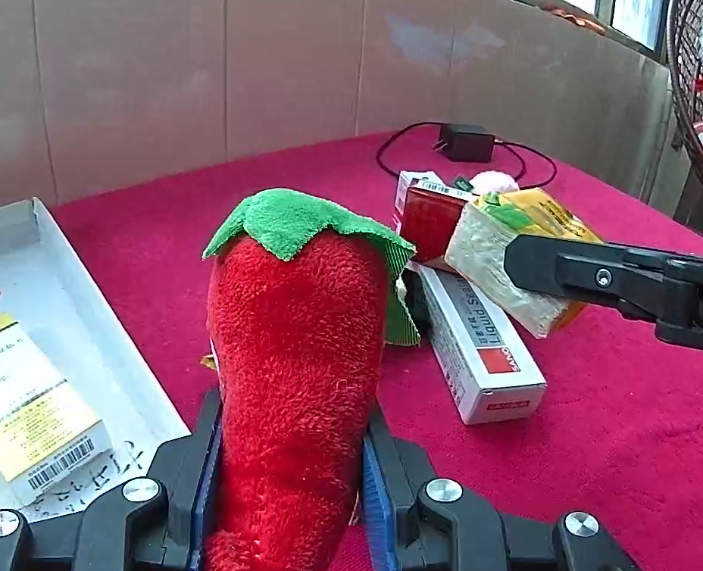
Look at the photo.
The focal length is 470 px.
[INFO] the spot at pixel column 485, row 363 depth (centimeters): 25
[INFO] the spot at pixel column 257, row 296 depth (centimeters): 10
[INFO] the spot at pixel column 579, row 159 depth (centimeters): 127
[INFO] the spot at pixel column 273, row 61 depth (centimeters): 49
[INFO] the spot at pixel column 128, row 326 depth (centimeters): 28
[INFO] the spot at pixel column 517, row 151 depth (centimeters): 67
